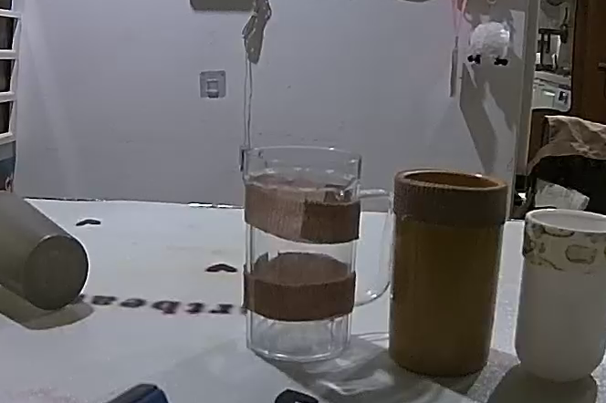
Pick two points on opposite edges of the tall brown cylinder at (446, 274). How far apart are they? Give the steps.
Actual size ≈ 6.4 cm
Opposite edges: (393, 268), (497, 280)
Apparent size = √((497 - 393)² + (280 - 268)²) = 105 px
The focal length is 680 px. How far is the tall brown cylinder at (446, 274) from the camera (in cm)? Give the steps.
Depth = focal length × actual size / apparent size = 680 × 6.4 / 105 = 41.4 cm
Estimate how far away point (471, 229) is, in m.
0.40
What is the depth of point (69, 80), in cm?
132.4
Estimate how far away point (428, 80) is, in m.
1.38
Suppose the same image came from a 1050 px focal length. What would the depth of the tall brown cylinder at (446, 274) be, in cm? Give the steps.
Depth = focal length × actual size / apparent size = 1050 × 6.4 / 105 = 64.0 cm
